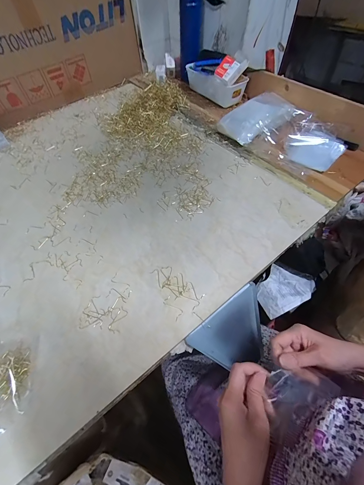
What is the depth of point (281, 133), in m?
0.53
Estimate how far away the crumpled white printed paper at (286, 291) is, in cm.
65.2
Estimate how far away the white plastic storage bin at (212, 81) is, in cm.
68.9
